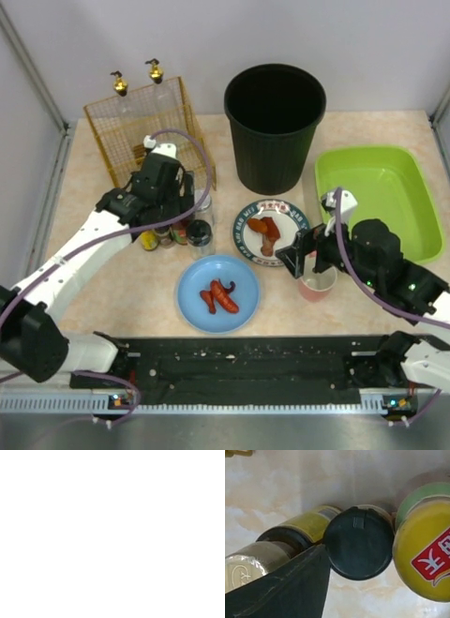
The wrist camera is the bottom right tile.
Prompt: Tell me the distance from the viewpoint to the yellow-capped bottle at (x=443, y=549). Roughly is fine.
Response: about 0.11m

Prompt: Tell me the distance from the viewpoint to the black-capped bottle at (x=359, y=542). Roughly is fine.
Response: about 0.21m

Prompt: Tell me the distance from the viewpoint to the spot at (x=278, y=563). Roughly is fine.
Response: about 0.18m

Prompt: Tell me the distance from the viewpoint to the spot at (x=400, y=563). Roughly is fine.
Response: about 0.12m

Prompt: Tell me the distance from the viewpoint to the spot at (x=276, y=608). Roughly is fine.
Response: about 0.10m

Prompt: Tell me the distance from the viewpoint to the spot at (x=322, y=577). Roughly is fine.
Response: about 0.15m

